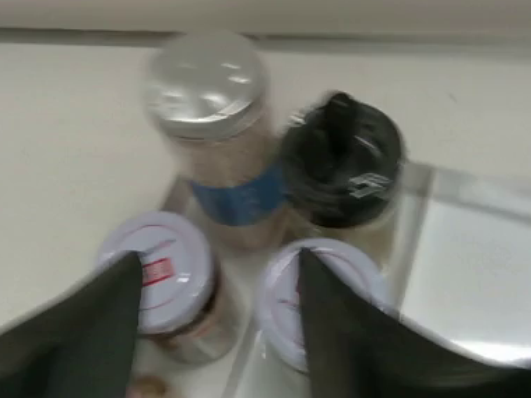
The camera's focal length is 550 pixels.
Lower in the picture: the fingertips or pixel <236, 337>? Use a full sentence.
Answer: In the picture, pixel <236, 337> appears lower than the fingertips.
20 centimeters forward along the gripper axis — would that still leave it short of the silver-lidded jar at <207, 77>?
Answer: Nope.
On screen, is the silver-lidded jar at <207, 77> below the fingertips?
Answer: Nope.
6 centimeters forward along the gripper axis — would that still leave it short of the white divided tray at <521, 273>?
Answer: Yep.
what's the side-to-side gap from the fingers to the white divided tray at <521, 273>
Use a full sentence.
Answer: Compared with the fingertips, the white divided tray at <521, 273> sits off to the side by 0.176 meters right.
